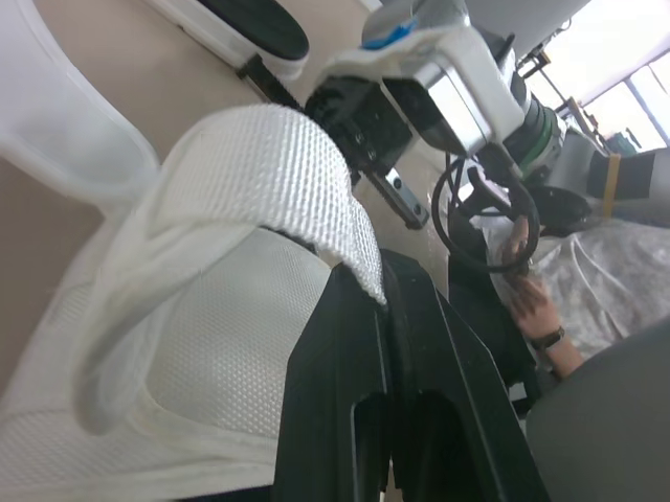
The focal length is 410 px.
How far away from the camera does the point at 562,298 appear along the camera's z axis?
0.973 m

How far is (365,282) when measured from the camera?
7.3cm

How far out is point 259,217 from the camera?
5.8 cm

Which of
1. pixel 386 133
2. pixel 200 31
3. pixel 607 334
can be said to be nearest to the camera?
pixel 386 133

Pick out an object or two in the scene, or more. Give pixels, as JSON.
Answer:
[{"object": "white mesh strap", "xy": [284, 178]}]

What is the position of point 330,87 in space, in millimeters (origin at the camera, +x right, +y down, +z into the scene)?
(-3, -83, 209)

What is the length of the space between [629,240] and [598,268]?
0.338 feet

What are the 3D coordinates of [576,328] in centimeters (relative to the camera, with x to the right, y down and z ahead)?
(54.6, 17.8, 93.4)

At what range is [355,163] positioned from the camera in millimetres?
203

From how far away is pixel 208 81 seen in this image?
265mm

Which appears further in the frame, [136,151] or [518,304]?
[518,304]

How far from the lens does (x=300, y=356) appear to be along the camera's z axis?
63mm

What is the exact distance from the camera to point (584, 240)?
1039mm

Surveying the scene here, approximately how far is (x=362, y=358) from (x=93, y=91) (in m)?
0.136

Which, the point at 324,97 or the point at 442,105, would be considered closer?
the point at 442,105

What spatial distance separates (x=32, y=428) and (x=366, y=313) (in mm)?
96

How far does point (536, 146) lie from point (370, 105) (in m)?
0.180

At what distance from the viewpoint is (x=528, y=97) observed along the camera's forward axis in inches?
11.39
